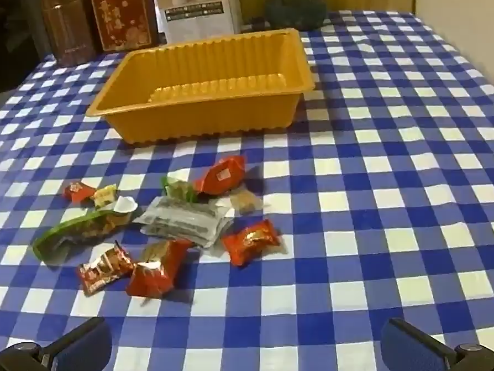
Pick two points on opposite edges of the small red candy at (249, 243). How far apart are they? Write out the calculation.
Physical size ≈ 4.7 cm
Opposite edges: (227, 253), (277, 232)
Size in the image = √((277 - 227)² + (253 - 232)²) = 54 px
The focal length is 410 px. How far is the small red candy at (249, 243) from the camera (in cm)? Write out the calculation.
Distance from the camera = focal length · physical size / size in the image = 410 · 4.7 / 54 = 35.7 cm
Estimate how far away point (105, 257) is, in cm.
36.0
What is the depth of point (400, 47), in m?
0.671
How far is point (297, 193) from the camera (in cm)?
41.6
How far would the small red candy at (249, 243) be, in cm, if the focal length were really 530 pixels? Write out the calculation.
Distance from the camera = focal length · physical size / size in the image = 530 · 4.7 / 54 = 46.1 cm
